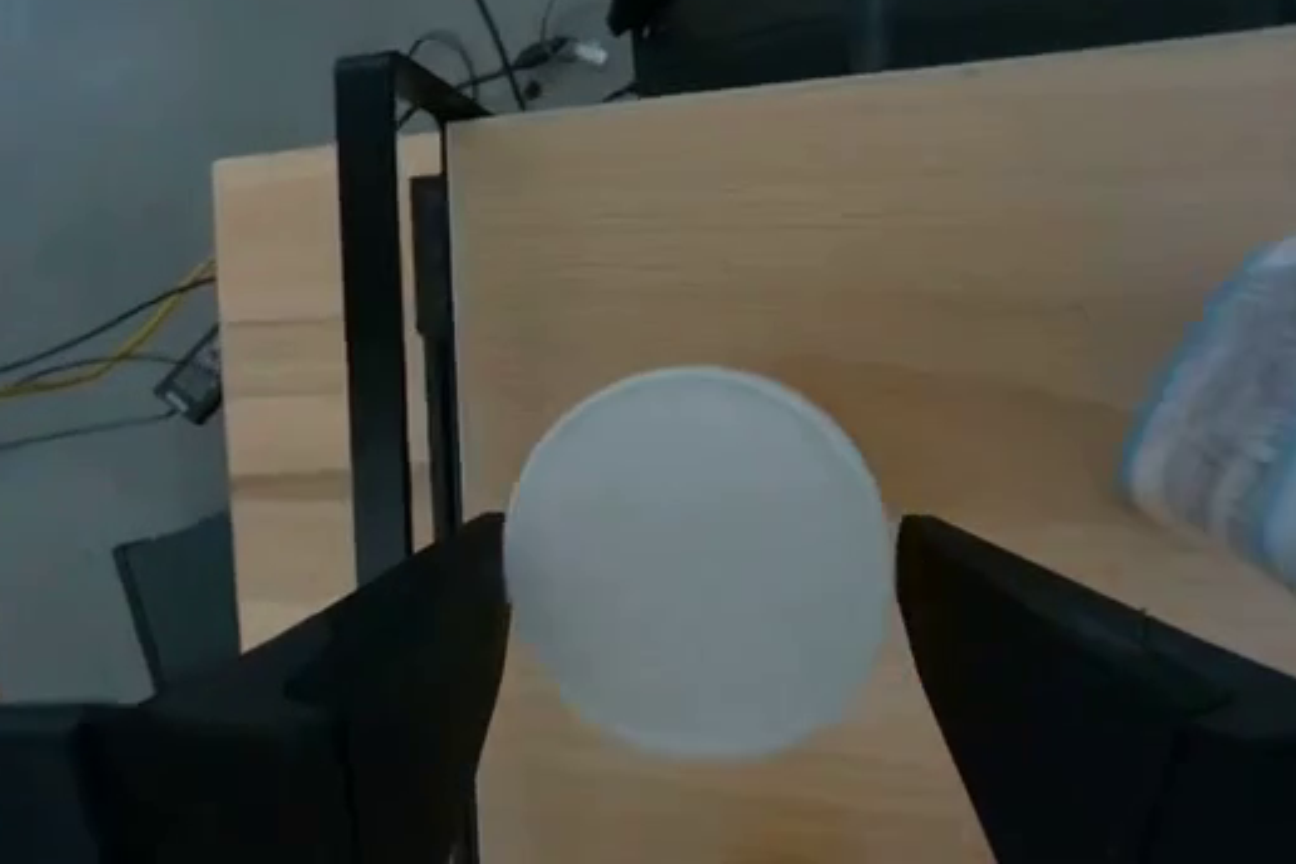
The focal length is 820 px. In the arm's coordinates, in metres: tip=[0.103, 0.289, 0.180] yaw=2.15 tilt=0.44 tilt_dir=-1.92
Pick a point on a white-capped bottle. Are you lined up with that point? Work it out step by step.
White-capped bottle: pixel (694, 563)
Where the gripper would land: (721, 560)
Offset right in the image ≈ 0.000 m
Offset up in the image ≈ 0.001 m
Image right, in the arm's axes = (cos(yaw), sin(yaw)) = (cos(2.15), sin(2.15)) = (-0.547, 0.837)
Image up, in the arm's axes = (-sin(yaw), cos(yaw)) = (-0.837, -0.547)
Move = offset right × image right + offset up × image up = 0.000 × (-0.547, 0.837) + 0.001 × (-0.837, -0.547) = (-0.001, -0.001) m
Goal = tip + move = (0.103, 0.289) + (-0.001, -0.001) = (0.102, 0.288) m
Length of the move = √((-0.001)² + (-0.001)²) = 0.001 m
Lined up (within 0.02 m)? 0.001 < 0.02, so yes
